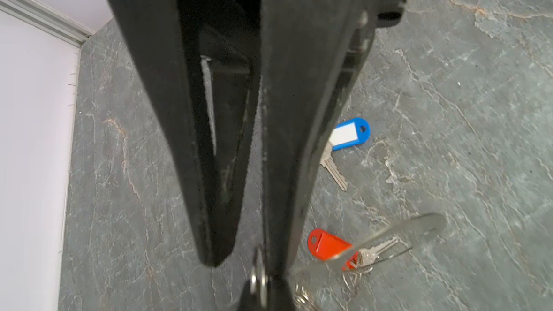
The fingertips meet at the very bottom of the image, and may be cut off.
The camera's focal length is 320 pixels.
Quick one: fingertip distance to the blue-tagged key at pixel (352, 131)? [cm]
Roughly 21.1 cm.
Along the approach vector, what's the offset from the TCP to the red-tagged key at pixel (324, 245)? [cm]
13.9 cm in the pointing direction.
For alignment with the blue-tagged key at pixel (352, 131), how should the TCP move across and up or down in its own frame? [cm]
It's 8.7 cm right and 5.0 cm down.
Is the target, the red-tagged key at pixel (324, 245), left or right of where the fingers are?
That's right.
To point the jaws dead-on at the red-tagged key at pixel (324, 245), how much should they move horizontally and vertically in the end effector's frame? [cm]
Move the gripper 6.0 cm right and 13.0 cm down.
